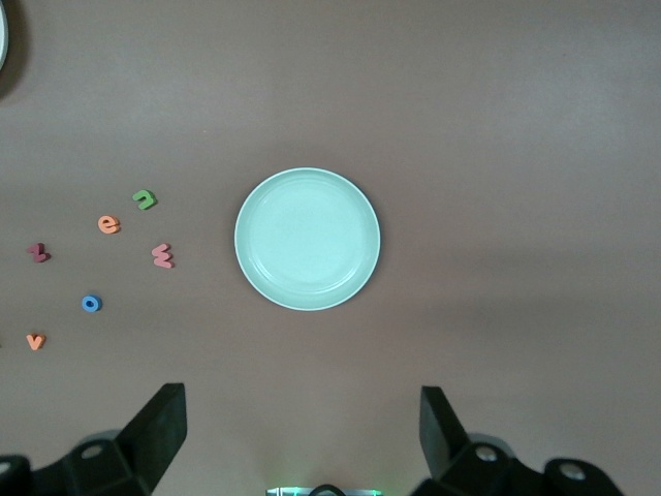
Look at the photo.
**What's the depth to the green plate, in centimetres? Leave out the unit.**
56.3

**The green plate width, in centimetres? Leave out the unit.**
19.9

